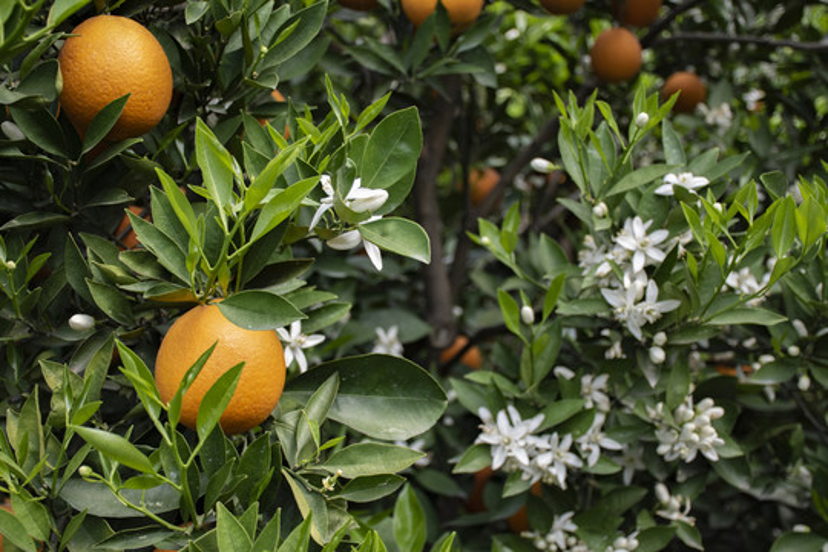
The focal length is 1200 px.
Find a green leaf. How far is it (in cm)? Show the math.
Location: (377, 394)
Endpoints: (292, 381), (445, 407)
Size in the image = sqrt((445 - 292)^2 + (407 - 381)^2) = 155 px
True size ≈ 9.6 cm
Distance from the camera = focal length * true size / size in the image = 1200 * 9.6 / 155 = 74.3 cm
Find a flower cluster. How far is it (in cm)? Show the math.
Location: (687, 430)
Endpoints: (657, 433), (715, 428)
Size in the image = sqrt((715 - 657)^2 + (433 - 428)^2) = 58 px
True size ≈ 4.3 cm
Distance from the camera = focal length * true size / size in the image = 1200 * 4.3 / 58 = 89.0 cm
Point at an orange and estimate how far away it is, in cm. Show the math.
Location: (220, 362)
Endpoints: (164, 338), (279, 396)
Size in the image = sqrt((279 - 164)^2 + (396 - 338)^2) = 129 px
True size ≈ 7.3 cm
Distance from the camera = focal length * true size / size in the image = 1200 * 7.3 / 129 = 67.9 cm
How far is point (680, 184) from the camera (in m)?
0.861
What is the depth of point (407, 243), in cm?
70.2
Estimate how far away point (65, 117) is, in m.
0.761
